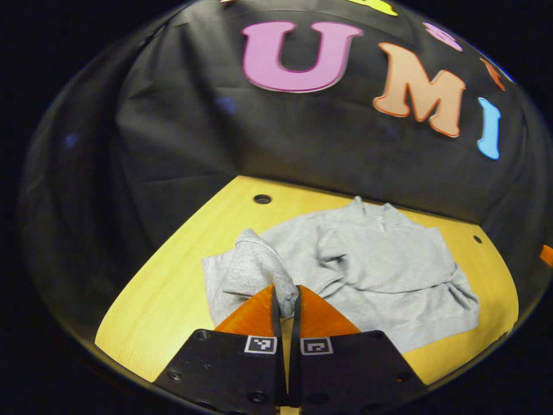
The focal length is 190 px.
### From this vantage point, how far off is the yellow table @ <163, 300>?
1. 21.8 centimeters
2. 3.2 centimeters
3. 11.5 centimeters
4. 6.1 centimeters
1

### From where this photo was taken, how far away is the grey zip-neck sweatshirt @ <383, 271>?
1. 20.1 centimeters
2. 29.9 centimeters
2

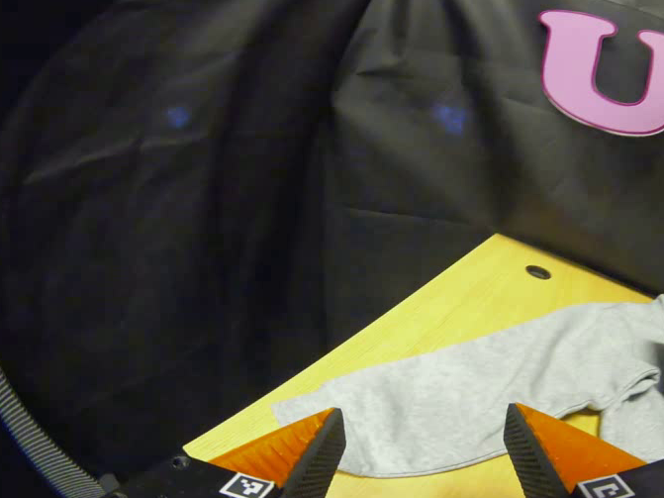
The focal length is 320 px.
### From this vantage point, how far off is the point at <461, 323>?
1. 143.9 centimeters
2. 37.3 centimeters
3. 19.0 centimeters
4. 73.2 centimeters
2

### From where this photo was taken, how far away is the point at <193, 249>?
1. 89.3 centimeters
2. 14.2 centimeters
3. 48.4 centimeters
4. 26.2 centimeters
3

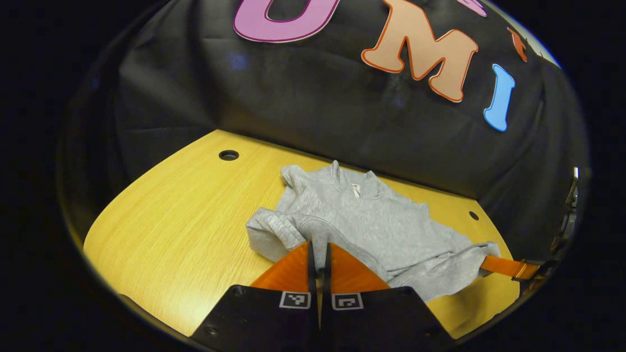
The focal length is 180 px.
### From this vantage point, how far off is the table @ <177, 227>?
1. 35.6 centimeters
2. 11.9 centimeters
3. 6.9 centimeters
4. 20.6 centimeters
4

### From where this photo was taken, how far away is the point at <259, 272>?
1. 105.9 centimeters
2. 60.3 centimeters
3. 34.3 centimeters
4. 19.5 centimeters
4

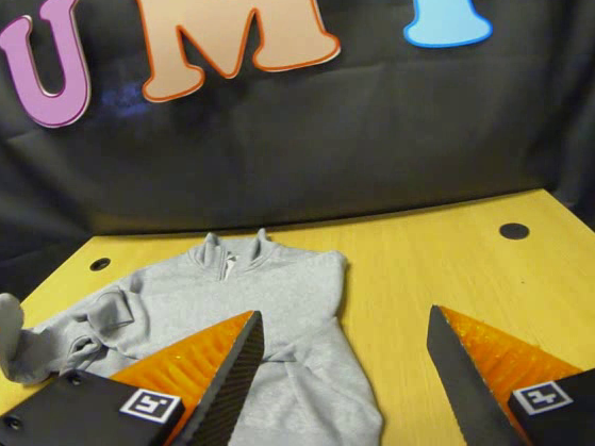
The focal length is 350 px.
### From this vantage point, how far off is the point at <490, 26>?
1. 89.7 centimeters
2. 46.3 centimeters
2

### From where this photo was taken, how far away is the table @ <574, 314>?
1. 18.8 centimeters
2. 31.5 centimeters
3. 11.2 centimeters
2

